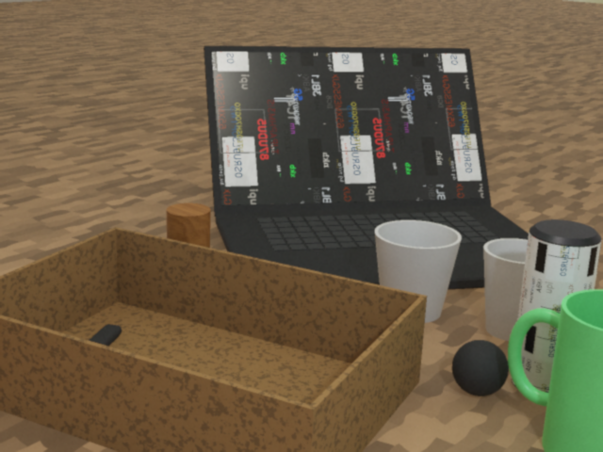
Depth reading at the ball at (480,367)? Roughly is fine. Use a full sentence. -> Seen from the camera, the ball at (480,367) lies at a depth of 68cm.
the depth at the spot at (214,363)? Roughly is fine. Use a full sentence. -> Measured from the camera, the spot at (214,363) is 73cm away.
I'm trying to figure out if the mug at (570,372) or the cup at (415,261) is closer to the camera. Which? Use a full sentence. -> Looking at the mug at (570,372) and the cup at (415,261), the camera sits closer to the mug.
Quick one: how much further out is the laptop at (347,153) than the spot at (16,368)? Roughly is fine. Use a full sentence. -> The laptop at (347,153) is more remote from the camera than the spot at (16,368) by 49cm.
